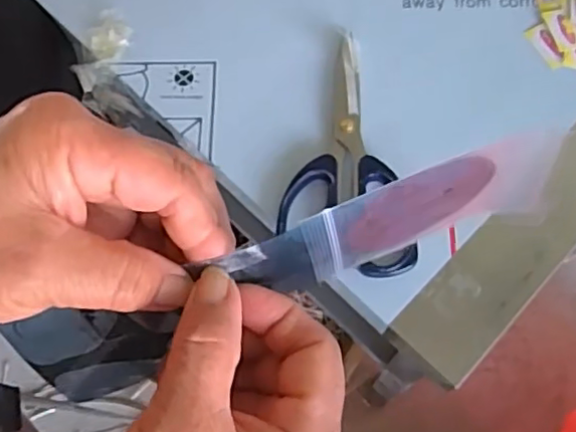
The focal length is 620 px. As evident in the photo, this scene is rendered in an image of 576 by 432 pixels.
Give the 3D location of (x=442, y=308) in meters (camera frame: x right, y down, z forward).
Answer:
(0.102, 0.061, 0.407)

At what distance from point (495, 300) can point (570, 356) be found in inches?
20.54

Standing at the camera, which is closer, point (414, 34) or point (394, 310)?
point (394, 310)

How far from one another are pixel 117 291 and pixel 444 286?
0.862 feet

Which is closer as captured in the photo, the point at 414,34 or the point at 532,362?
the point at 414,34

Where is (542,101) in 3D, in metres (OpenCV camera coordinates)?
(0.191, -0.086, 0.456)

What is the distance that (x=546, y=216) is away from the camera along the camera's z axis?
425 mm

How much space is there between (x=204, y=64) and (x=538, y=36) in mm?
262

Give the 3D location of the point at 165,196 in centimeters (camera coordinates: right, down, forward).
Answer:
(-4.1, -0.7, 21.1)

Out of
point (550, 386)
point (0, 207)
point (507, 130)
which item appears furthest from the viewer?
point (550, 386)

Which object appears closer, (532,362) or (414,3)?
(414,3)

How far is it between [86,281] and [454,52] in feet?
1.206

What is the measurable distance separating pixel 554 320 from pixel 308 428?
76.4 cm

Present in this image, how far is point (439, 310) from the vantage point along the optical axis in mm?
407

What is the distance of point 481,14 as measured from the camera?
1.610ft

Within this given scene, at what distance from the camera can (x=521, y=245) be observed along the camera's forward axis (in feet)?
1.380

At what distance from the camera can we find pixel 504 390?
83.2 cm

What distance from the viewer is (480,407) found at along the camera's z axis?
826 millimetres

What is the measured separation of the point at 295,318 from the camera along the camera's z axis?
0.229 m

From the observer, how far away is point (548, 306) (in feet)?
2.859

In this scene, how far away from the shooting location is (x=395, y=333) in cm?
40.6

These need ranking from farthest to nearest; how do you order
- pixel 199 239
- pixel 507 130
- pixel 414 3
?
pixel 414 3
pixel 507 130
pixel 199 239

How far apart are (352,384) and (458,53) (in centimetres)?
49.6
